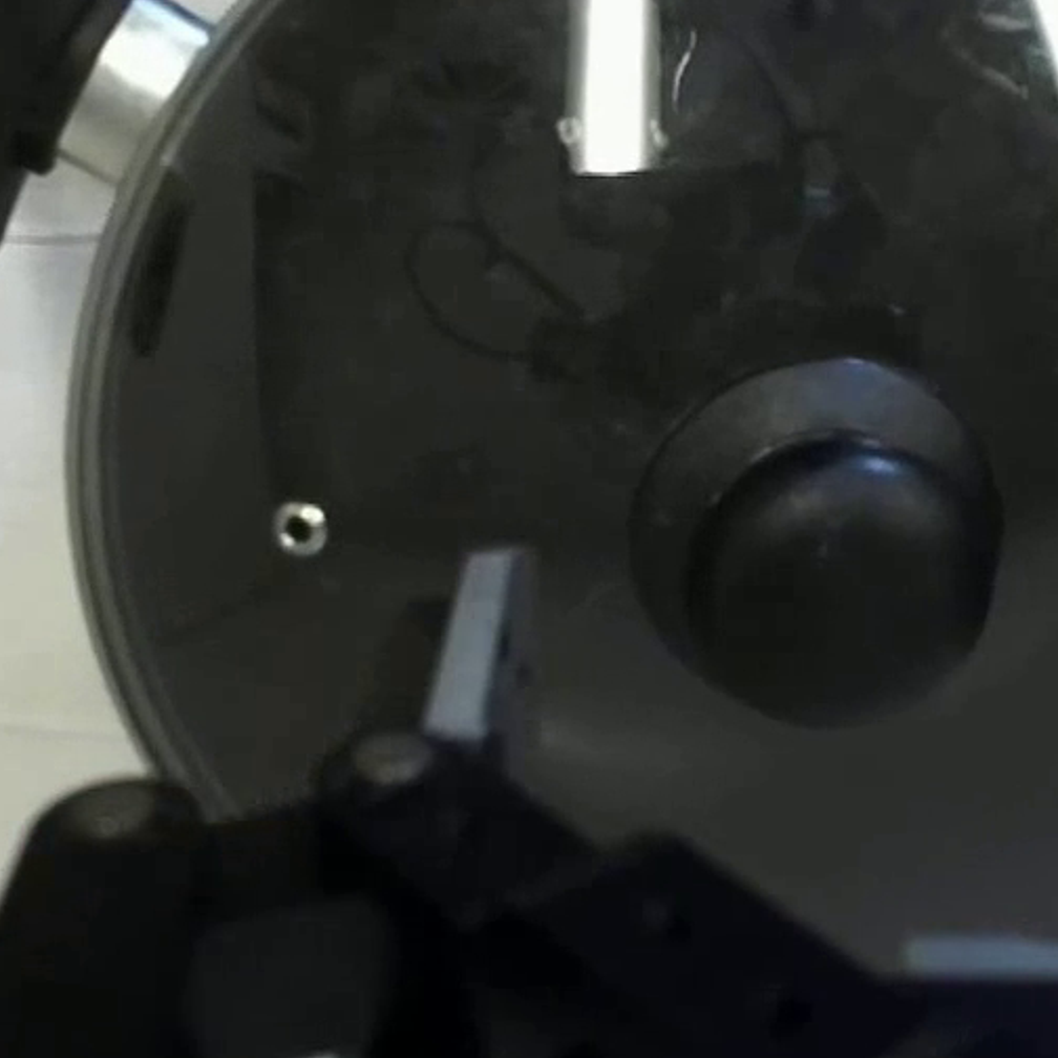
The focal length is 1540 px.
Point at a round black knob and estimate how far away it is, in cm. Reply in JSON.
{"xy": [813, 515], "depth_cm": 20.7}
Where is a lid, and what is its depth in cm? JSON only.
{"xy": [794, 227], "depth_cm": 25.9}
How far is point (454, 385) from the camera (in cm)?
27.1
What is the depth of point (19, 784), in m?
0.421
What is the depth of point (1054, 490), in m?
0.271
